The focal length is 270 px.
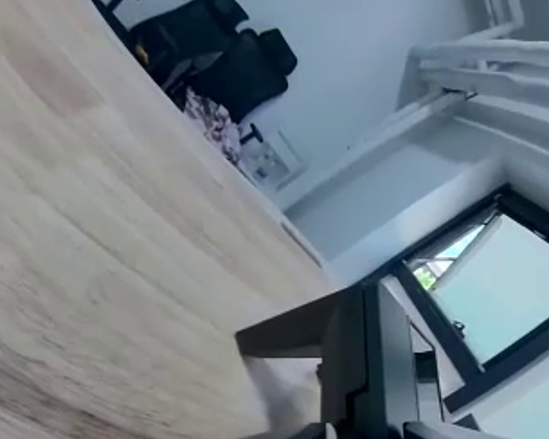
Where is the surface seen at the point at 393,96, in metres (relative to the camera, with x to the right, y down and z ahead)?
(0.916, -1.090, 2.162)

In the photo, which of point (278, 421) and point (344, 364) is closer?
point (344, 364)

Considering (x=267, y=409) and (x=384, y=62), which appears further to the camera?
(x=384, y=62)

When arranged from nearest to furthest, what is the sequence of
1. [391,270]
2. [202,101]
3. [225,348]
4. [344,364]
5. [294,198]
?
1. [344,364]
2. [225,348]
3. [391,270]
4. [202,101]
5. [294,198]

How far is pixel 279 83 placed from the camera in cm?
203.7

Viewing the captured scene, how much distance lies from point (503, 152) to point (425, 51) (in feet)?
3.515

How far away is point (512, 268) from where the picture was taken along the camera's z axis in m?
1.134

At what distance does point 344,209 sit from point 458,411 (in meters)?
1.423

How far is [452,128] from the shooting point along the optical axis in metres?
1.749

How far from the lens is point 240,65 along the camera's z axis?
1877 millimetres

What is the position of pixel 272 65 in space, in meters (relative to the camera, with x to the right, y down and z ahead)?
(-0.063, -1.080, 1.955)

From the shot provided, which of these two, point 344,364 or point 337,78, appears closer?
point 344,364

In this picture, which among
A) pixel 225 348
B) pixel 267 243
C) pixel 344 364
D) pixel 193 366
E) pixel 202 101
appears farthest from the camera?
pixel 202 101

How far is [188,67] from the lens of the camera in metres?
1.691

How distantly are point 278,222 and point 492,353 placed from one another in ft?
4.468

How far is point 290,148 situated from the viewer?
7.398 ft

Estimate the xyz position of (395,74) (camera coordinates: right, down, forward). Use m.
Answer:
(0.890, -1.248, 2.082)

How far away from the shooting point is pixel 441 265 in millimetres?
1523

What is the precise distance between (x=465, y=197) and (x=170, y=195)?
1631mm

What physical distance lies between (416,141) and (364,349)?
2.200 m

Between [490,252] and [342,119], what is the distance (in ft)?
5.101

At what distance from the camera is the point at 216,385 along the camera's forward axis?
13.1 cm

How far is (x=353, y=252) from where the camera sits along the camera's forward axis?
4.944 ft
